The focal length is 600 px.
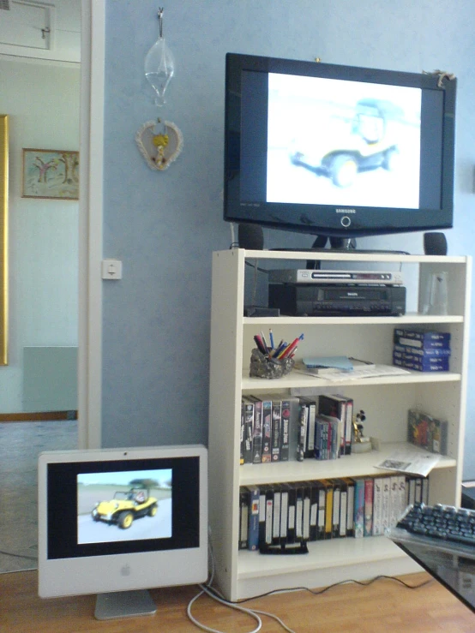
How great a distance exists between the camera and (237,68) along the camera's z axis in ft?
6.25

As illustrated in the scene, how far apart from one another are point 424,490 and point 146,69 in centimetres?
181

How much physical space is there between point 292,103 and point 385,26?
0.71 meters

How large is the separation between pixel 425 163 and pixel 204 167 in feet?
2.61

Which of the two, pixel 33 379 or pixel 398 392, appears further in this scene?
pixel 33 379

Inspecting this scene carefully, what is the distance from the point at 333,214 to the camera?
204 centimetres

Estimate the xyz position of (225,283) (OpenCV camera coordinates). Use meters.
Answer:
(-0.04, -0.11, 1.91)

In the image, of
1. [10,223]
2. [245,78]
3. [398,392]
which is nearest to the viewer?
[245,78]

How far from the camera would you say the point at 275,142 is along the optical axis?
77.4 inches

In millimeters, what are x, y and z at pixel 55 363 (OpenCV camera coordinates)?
(-1303, 337, 4266)

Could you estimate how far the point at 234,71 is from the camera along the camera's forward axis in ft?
6.24

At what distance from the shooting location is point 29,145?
166 inches

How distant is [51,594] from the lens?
1725 millimetres

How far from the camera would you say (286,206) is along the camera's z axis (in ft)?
6.52

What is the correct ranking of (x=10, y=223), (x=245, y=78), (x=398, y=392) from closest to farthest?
(x=245, y=78)
(x=398, y=392)
(x=10, y=223)

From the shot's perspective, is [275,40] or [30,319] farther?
[30,319]

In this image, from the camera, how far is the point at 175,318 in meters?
2.17

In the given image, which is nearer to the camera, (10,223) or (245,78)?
(245,78)

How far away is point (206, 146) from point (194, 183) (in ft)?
0.46

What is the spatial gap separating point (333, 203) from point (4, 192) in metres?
2.89

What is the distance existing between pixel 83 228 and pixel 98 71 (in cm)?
53

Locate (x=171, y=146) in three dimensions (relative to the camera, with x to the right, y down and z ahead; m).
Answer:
(-0.24, -0.61, 2.12)

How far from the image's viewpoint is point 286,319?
6.01 ft
